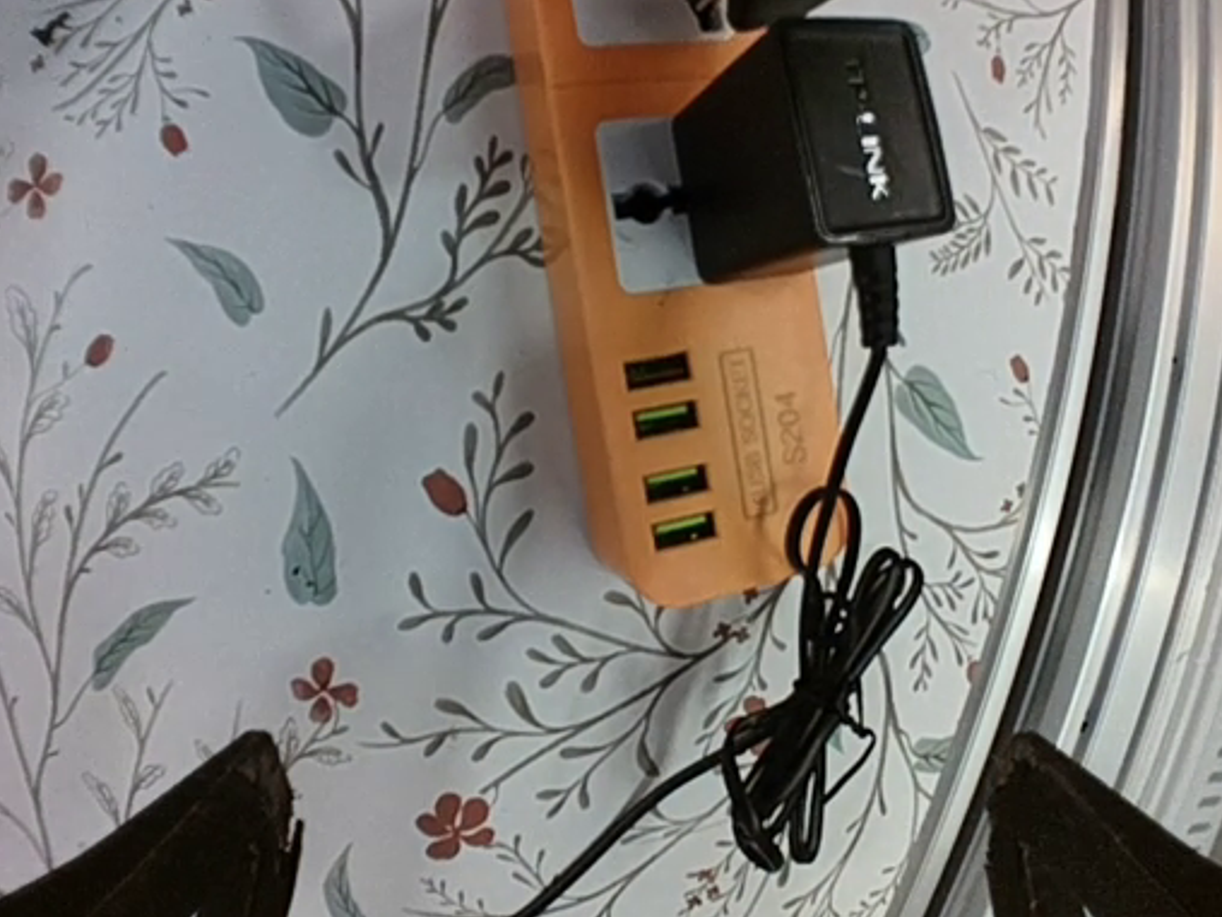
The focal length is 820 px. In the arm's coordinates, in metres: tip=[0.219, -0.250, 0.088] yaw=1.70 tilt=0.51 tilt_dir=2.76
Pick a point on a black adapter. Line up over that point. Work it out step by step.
Black adapter: pixel (807, 152)
Going straight down, the gripper lands at: (535, 608)
Error right in the image ≈ 0.026 m
Error up in the image ≈ 0.082 m
Image right, in the arm's axes = (cos(yaw), sin(yaw)) = (cos(1.70), sin(1.70)) = (-0.129, 0.992)
Image up, in the arm's axes = (-sin(yaw), cos(yaw)) = (-0.992, -0.129)
Move = error right · image right + error up · image up = 0.026 · (-0.129, 0.992) + 0.082 · (-0.992, -0.129) = (-0.085, 0.015) m
Target = tip + move = (0.219, -0.250) + (-0.085, 0.015) = (0.134, -0.235) m
Length of the move = √((-0.085)² + 0.015²) = 0.086 m
Lined up before the move (within 0.02 m)? 0.086 ≥ 0.02, so no
